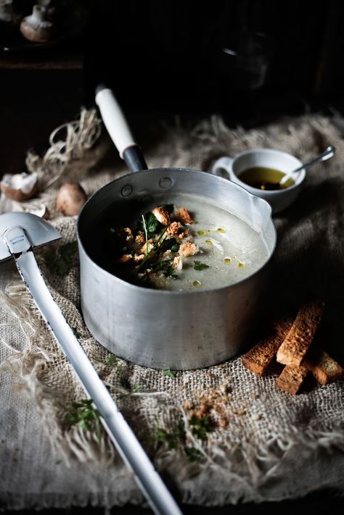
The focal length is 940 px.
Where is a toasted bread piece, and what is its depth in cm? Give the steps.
Position in the image: (300, 334)
Opposite edges: (285, 364), (318, 300)
Size in the image = √((318 - 285)² + (364 - 300)²) = 72 px
True size ≈ 6.2 cm
Distance = focal length · true size / size in the image = 940 · 6.2 / 72 = 80.9 cm
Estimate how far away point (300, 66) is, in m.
1.209
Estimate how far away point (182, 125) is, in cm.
115.3
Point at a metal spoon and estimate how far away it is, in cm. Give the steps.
Position in the image: (309, 164)
Opposite edges: (279, 182), (334, 148)
Size in the image = √((334 - 279)² + (182 - 148)²) = 65 px
True size ≈ 7.1 cm
Distance = focal length · true size / size in the image = 940 · 7.1 / 65 = 102.7 cm
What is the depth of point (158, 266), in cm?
83.3
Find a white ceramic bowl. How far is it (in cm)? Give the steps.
Position in the image: (268, 162)
Opposite edges: (218, 159), (302, 185)
Size in the image = √((302 - 218)² + (185 - 159)²) = 88 px
True size ≈ 9.5 cm
Distance = focal length · true size / size in the image = 940 · 9.5 / 88 = 101.5 cm
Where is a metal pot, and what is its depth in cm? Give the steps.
Position in the image: (164, 310)
Opposite edges: (109, 90), (190, 366)
Size in the image = √((190 - 109)² + (366 - 90)²) = 288 px
True size ≈ 24.7 cm
Distance = focal length · true size / size in the image = 940 · 24.7 / 288 = 80.6 cm
